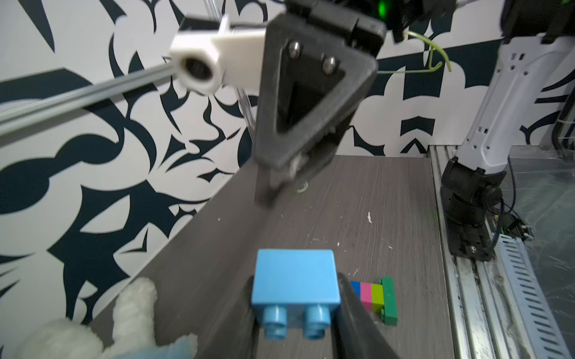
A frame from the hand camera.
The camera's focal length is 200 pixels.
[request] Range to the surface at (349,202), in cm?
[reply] about 58.9 centimeters
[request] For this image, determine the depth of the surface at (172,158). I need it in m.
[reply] about 0.671 meters
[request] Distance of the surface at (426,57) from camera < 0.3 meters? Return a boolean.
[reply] false
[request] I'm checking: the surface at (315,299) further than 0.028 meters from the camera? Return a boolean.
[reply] true
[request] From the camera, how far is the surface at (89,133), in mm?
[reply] about 485 millimeters
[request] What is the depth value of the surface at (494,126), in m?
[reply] about 0.322 meters
